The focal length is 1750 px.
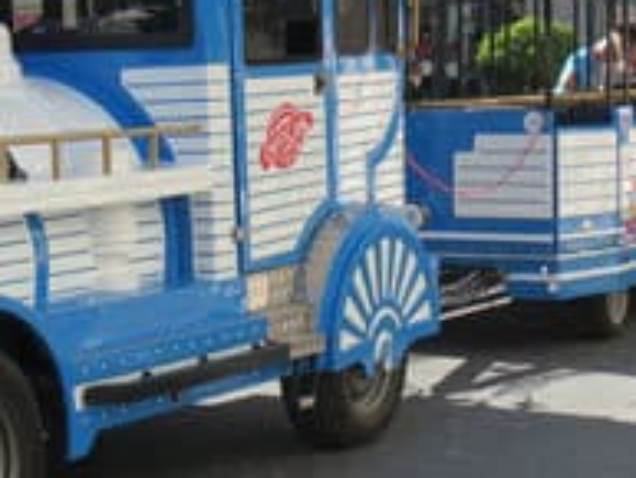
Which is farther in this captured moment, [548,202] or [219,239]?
[548,202]

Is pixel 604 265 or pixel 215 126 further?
pixel 604 265

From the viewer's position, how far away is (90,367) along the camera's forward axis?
234 inches

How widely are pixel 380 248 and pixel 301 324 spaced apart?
62 centimetres

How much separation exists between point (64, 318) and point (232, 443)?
2028 mm

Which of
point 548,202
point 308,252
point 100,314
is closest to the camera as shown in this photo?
point 100,314

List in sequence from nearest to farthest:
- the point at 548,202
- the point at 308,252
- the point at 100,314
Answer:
the point at 100,314 → the point at 308,252 → the point at 548,202

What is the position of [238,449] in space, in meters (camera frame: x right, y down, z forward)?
(-0.34, 0.91, 7.61)

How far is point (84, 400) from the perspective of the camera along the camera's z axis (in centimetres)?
591

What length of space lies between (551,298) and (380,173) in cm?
241

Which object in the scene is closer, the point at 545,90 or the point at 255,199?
the point at 255,199

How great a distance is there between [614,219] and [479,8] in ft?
5.77

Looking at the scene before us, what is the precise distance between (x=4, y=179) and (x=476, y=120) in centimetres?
465

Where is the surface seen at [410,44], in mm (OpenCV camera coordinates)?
(454, -958, 8601)

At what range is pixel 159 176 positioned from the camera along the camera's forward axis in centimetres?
629

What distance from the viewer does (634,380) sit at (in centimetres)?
934

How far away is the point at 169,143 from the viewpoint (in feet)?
21.7

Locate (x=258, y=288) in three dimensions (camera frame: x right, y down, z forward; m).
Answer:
(-0.24, 0.20, 6.95)

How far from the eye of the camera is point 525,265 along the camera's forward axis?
9.97 meters

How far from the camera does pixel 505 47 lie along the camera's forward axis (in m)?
10.9

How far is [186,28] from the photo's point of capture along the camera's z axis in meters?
6.60

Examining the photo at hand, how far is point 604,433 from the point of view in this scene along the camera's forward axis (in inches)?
315

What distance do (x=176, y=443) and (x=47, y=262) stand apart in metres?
2.06
